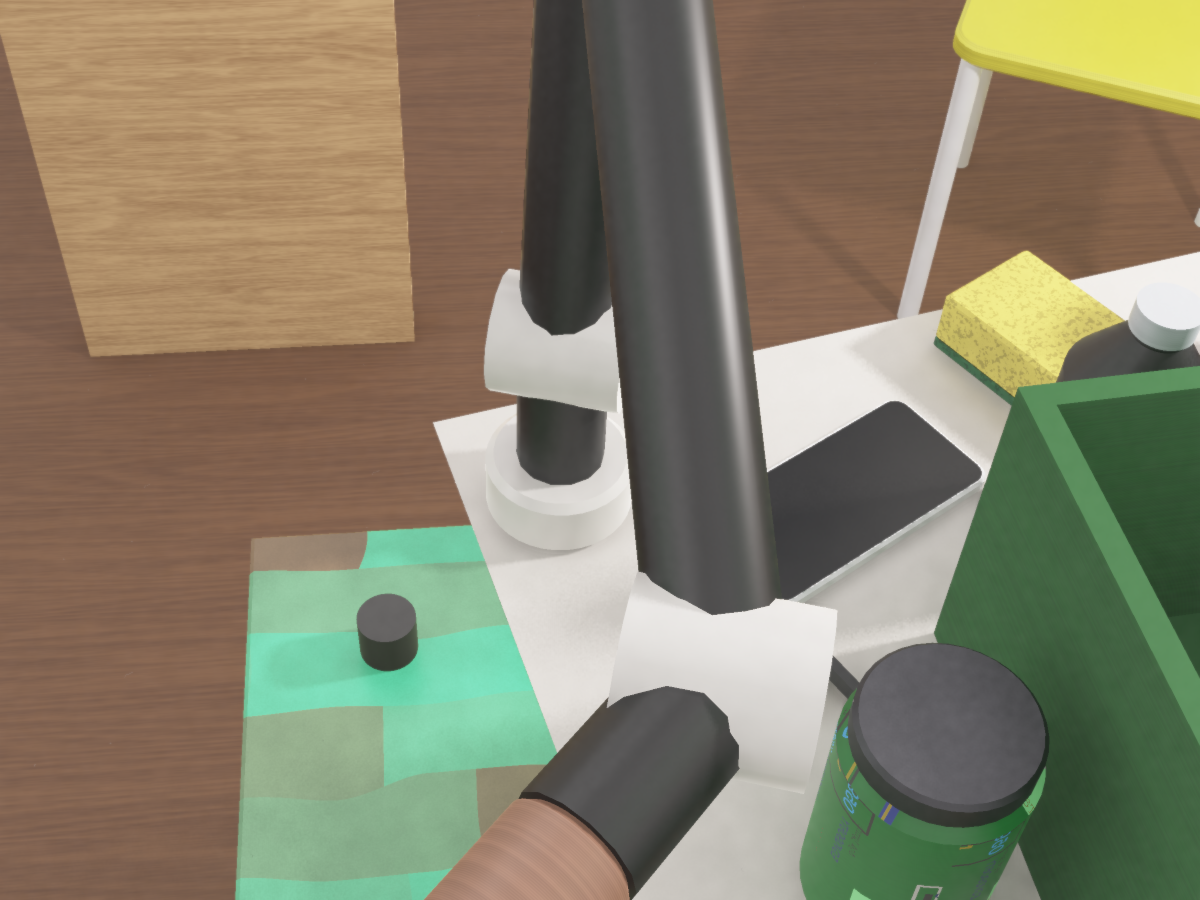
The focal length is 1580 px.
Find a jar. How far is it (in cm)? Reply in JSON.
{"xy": [926, 780], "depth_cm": 56.1}
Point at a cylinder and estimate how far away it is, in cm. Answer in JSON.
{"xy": [387, 632], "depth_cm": 71.9}
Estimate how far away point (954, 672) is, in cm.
59.2
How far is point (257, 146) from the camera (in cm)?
190.1
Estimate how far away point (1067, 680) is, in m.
0.620
